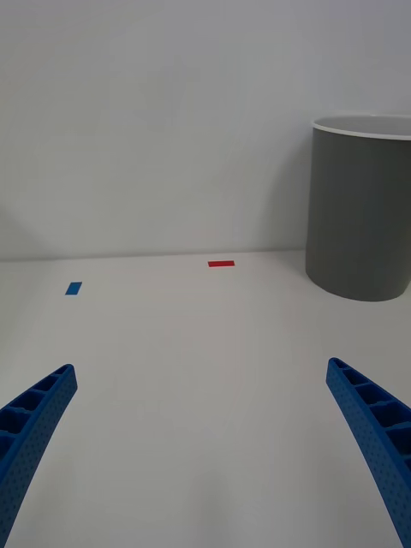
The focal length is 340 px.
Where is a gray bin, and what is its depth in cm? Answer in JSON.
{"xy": [360, 216], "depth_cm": 42.6}
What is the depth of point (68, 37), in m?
0.449
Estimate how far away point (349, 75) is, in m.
0.489
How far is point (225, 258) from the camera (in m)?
0.618
